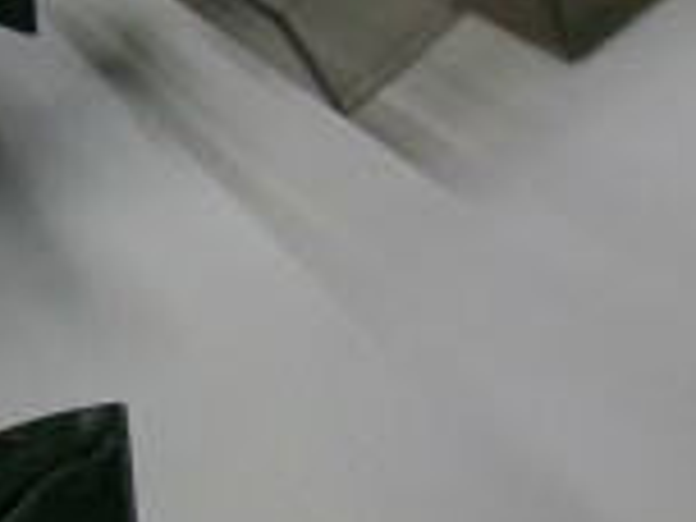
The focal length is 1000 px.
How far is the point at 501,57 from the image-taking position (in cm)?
29.7

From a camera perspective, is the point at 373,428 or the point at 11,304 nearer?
the point at 373,428

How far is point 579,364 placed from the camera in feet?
0.69

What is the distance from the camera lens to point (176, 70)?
0.37 meters

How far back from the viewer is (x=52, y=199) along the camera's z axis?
346mm

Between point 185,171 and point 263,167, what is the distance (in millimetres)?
29

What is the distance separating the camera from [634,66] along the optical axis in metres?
0.27

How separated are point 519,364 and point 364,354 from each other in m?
0.04

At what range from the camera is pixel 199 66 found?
14.33 inches

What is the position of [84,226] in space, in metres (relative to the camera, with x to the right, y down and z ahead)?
(-0.079, -0.010, 0.328)

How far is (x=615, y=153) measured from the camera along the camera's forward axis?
0.821 feet

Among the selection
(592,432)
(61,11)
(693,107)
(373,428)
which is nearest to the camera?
(592,432)

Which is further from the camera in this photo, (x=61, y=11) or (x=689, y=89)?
(x=61, y=11)

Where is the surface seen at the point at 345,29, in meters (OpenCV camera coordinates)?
(0.001, -0.054, 0.244)

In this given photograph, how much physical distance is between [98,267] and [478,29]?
0.14m

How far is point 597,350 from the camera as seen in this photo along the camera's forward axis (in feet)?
0.69

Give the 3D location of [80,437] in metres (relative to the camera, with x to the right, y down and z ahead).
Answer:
(-0.021, 0.015, 0.084)

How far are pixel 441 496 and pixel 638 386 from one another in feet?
0.15

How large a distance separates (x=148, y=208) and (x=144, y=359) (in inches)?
2.44

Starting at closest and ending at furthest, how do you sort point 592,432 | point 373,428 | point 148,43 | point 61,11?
1. point 592,432
2. point 373,428
3. point 148,43
4. point 61,11

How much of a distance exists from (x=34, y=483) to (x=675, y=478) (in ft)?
0.46

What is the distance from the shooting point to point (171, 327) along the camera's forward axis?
27.9 cm

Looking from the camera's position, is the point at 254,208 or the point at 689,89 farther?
the point at 254,208
